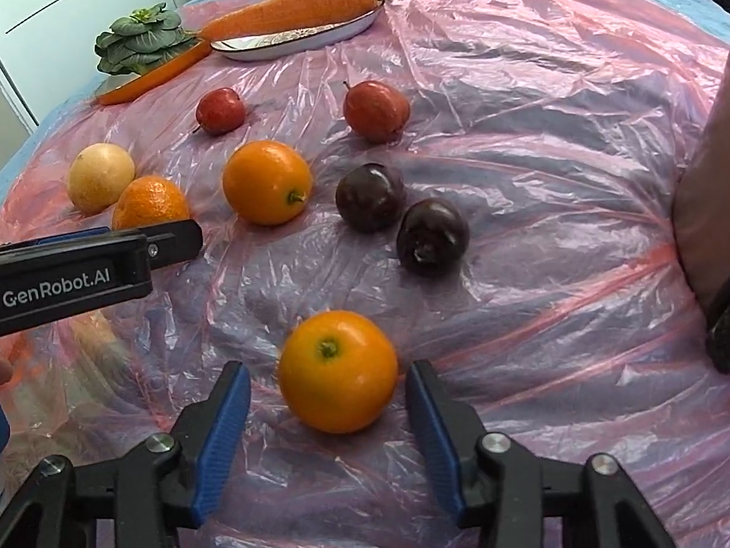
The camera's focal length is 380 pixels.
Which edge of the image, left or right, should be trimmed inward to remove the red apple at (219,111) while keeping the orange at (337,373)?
left

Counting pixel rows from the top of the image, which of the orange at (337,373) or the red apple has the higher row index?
the orange

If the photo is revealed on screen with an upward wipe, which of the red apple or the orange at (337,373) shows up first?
the orange

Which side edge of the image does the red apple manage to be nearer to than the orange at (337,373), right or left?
left

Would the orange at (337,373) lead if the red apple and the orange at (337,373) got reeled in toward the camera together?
yes

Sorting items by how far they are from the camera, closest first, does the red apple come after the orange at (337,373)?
yes

